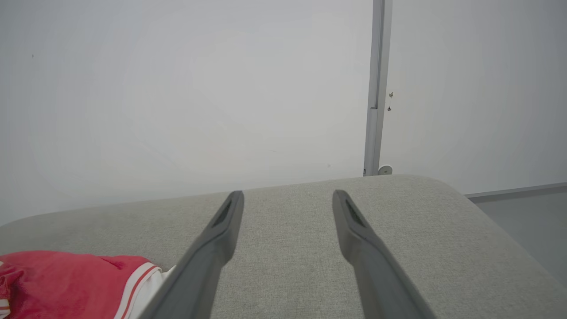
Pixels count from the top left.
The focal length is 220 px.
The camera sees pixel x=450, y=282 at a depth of 25.4 cm.
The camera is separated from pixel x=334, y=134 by 59.2 cm.
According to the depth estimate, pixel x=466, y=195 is 79.0 cm from the camera.
